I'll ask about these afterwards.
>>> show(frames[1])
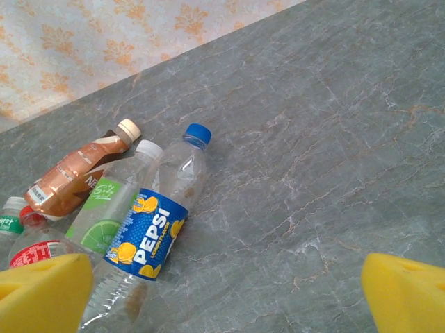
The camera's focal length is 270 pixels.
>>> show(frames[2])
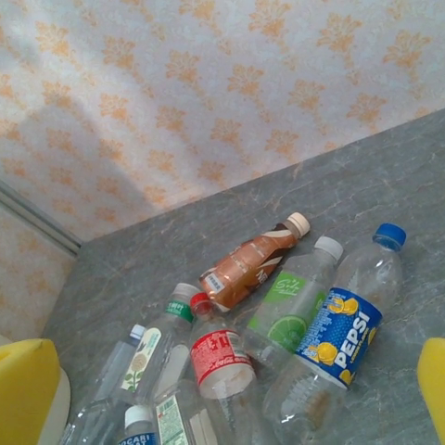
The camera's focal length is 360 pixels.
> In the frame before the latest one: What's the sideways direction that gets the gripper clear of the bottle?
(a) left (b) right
b
